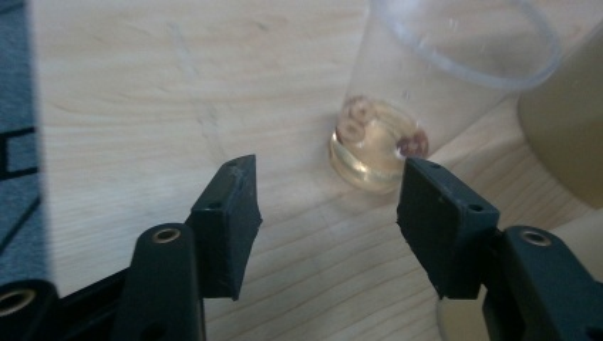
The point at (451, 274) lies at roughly 76 mm from the camera.
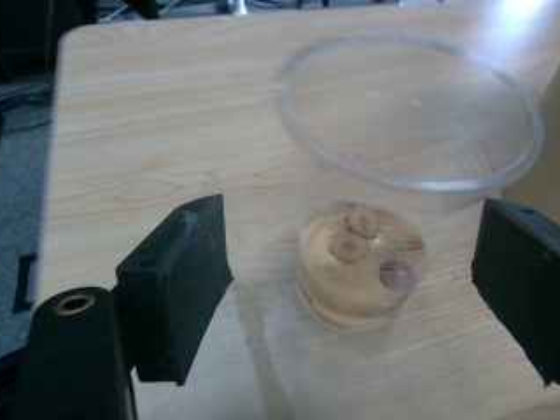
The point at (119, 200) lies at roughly 198 mm from the camera.
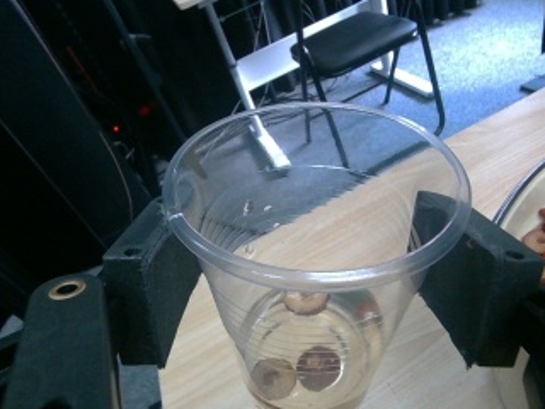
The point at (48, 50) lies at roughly 995 mm from the camera.
